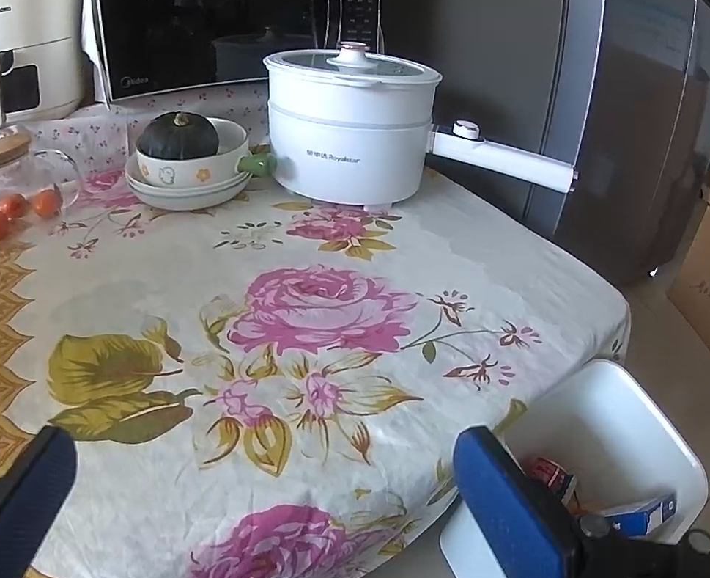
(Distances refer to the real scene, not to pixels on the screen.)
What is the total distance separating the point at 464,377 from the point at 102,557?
302 millimetres

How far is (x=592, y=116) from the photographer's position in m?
0.578

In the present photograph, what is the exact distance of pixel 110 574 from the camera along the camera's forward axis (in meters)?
0.199

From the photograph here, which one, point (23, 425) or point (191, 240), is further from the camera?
point (191, 240)

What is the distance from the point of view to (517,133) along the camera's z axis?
70.8cm

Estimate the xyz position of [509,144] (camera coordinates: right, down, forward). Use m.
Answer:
(0.278, -0.249, 0.730)

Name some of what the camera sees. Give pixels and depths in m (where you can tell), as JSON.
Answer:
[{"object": "dark green squash", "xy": [177, 136], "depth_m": 0.497}, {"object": "bin", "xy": [642, 430]}, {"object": "cream air fryer", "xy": [12, 41], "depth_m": 0.456}, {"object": "hanging tablecloth", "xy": [152, 254], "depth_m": 0.461}, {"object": "white pot", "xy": [349, 125], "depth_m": 0.500}, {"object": "microwave", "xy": [236, 15], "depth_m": 0.567}]

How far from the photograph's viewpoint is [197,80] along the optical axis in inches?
23.59

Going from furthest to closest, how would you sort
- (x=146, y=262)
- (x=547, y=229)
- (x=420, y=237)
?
1. (x=547, y=229)
2. (x=420, y=237)
3. (x=146, y=262)

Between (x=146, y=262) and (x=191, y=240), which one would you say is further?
(x=191, y=240)

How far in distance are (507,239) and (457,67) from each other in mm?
409

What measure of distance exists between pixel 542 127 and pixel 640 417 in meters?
0.456

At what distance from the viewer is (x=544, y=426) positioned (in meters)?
0.511

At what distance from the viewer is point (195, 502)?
25.2 cm

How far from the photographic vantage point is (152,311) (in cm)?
39.0

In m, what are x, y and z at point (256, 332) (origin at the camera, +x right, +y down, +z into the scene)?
(-0.085, 0.038, 0.386)

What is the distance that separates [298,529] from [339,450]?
0.065 m

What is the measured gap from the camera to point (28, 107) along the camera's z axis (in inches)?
20.83
